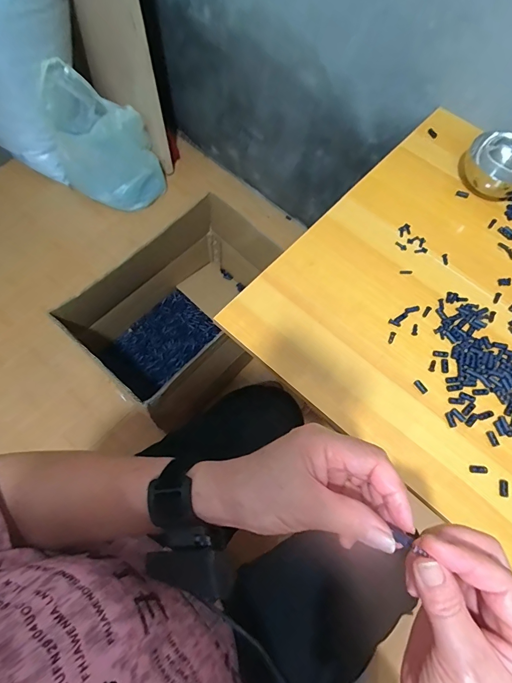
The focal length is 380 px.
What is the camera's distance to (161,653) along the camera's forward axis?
0.275m

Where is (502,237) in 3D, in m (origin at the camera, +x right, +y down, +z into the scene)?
(0.374, -0.156, 0.585)

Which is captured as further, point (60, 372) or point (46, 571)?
point (60, 372)

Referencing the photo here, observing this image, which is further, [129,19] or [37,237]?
[37,237]

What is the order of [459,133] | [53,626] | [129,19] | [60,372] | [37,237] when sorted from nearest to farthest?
[53,626] < [459,133] < [129,19] < [60,372] < [37,237]

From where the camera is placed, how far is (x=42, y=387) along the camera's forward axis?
1.017 m

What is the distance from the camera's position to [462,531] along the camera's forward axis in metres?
0.249

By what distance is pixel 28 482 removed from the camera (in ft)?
1.010

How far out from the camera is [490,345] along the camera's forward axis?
51.0 cm

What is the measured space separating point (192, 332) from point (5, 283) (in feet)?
2.225

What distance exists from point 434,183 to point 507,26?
210 mm

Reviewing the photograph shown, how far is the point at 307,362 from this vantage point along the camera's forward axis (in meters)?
0.497

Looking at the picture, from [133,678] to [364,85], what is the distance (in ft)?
3.028

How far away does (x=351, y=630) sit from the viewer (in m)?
0.385

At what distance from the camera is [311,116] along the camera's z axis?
879mm

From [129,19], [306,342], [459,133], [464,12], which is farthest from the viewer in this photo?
[129,19]

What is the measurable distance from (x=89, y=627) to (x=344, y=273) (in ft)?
1.574

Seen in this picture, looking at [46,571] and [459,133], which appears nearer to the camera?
[46,571]

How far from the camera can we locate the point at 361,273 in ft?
1.804

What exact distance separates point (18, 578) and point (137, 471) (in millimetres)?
98

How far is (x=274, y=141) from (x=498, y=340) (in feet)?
2.466

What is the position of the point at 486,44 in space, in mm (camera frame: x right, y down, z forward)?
(337, -434, 572)

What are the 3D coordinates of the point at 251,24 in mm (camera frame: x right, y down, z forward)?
(-10, -681, 831)
